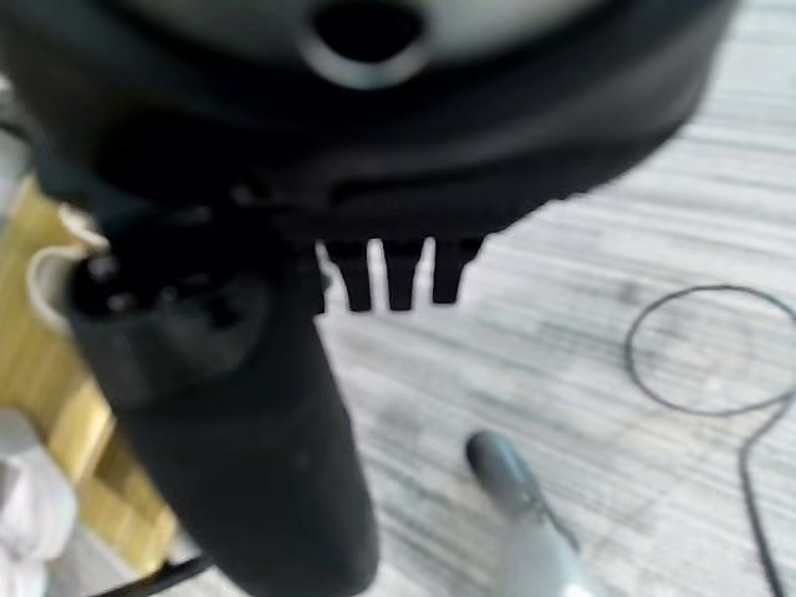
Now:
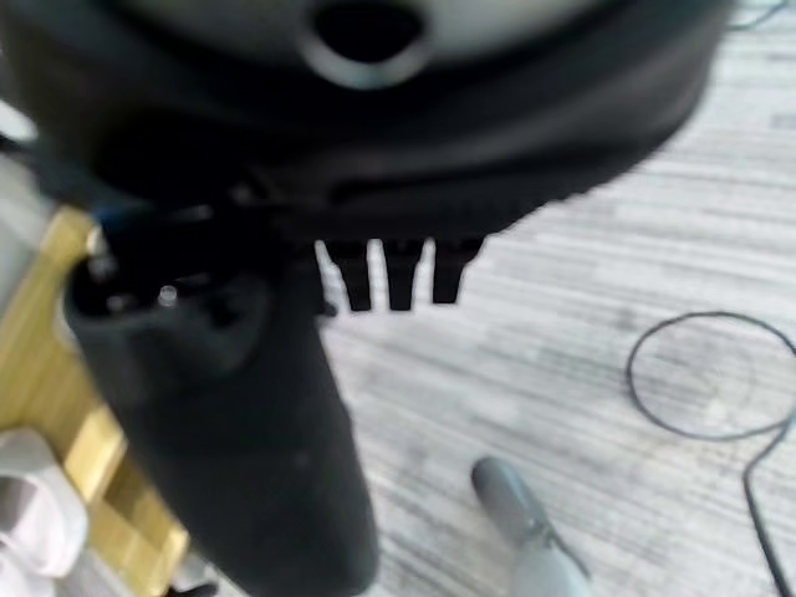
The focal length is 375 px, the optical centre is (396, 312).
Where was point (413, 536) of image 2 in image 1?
[407, 508]
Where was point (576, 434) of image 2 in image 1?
[572, 409]
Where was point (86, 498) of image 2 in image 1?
[74, 476]
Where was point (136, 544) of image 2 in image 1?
[129, 518]
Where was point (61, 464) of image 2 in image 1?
[46, 444]
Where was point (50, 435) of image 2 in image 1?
[32, 414]
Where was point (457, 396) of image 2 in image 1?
[452, 369]
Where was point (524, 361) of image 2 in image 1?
[522, 334]
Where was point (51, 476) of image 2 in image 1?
[35, 458]
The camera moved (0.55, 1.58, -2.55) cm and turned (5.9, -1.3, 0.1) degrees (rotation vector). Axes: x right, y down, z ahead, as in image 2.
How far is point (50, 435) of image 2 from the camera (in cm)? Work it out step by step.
Same point in image 1: (32, 414)
Lens distortion: small
Corrected for the turn = (32, 414) rotated by (-5.9, 1.3, -0.1) degrees = (37, 455)
Parallax in y = 455 − 435 = 20 px
Pixels from centre = 455 − 312 = 143 px
Depth = (focal length × move down − pixels from centre × move ahead) / parallax = (375 × 1.58 − 143 × (-2.55)) / 20 = (592.5 − (-364.65)) / 20 = 957.15 / 20 = 47.9 cm
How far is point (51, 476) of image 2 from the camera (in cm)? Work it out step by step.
Same point in image 1: (35, 458)
Lens distortion: small
Corrected for the turn = (35, 458) rotated by (-5.9, 1.3, -0.1) degrees = (35, 501)
Parallax in y = 501 − 476 = 25 px
Pixels from centre = 501 − 312 = 189 px
Depth = (focal length × move down − pixels from centre × move ahead) / parallax = (375 × 1.58 − 189 × (-2.55)) / 25 = (592.5 − (-481.95)) / 25 = 1074.45 / 25 = 43.0 cm
